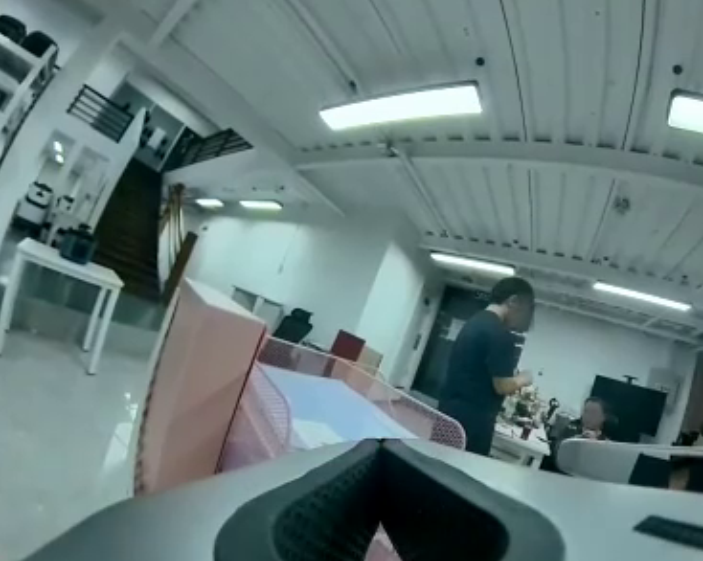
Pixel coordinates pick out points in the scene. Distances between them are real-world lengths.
Prompt: What is the distance between the spot at pixel (361, 207) and the spot at pixel (527, 67), measured point to point?
Response: 10.1 feet.

Prompt: which is deeper the spot at pixel (543, 314) or the spot at pixel (544, 269)
Response: The spot at pixel (543, 314).

Prompt: What is the depth value of the spot at pixel (416, 314)?
Response: 15.6 feet.

Prompt: Depth check: which is nearer the camera, the spot at pixel (527, 67) or the spot at pixel (562, 391)?
Response: The spot at pixel (527, 67).

